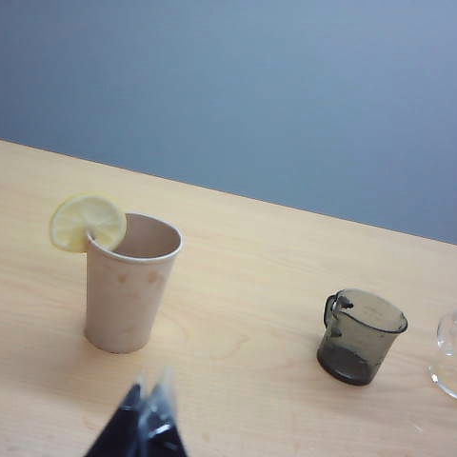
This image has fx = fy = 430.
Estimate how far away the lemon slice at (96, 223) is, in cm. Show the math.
Physical span ≈ 5.4 cm
Edges: (50, 223), (126, 223)
Span in pixels = 126 − 50 = 76 px
Depth = focal length × physical span ÷ span in pixels = 430 × 5.4 ÷ 76 = 30.6 cm
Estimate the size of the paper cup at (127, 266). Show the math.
Physical span ≈ 11.0 cm
Edges: (99, 347), (145, 215)
Span in pixels = √((145 − 99)² + (347 − 215)²) = 140 px
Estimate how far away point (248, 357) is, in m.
0.368
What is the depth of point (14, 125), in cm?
72.8
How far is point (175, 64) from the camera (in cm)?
66.6
